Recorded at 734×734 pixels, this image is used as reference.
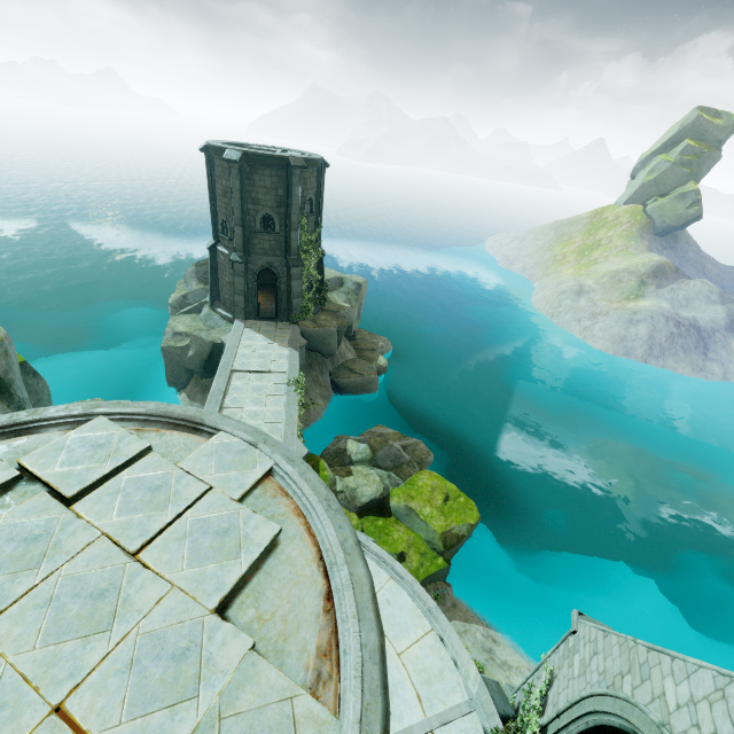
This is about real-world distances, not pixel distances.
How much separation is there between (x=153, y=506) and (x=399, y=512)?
14.0m

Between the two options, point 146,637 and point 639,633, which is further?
point 639,633

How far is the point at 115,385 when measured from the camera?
29.0 metres

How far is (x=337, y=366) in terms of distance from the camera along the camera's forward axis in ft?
91.8

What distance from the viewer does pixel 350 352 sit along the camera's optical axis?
2988cm

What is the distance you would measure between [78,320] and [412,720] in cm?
4610

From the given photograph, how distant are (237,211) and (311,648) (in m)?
22.5

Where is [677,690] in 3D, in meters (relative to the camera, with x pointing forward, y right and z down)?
(5.39, 4.55, 4.76)

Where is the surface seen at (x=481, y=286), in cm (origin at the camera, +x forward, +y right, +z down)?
(6228, 1937, -1372)

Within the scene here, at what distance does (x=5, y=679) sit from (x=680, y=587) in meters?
30.3

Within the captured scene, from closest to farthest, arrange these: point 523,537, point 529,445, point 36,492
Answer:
1. point 36,492
2. point 523,537
3. point 529,445

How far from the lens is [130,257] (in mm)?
71562

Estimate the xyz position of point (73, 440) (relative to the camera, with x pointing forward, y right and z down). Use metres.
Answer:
(4.28, -3.42, 0.86)

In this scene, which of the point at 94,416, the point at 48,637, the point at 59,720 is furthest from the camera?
the point at 94,416

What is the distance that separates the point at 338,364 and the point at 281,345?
6845mm

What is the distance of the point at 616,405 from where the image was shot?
36.2m

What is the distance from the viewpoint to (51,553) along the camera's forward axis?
3219 mm

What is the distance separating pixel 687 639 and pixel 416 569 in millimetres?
12889

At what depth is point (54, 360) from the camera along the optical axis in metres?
28.5

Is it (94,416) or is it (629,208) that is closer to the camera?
(94,416)

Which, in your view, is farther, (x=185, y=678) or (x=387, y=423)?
(x=387, y=423)

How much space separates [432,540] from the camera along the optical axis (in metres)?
15.4

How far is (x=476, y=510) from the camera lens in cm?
1644
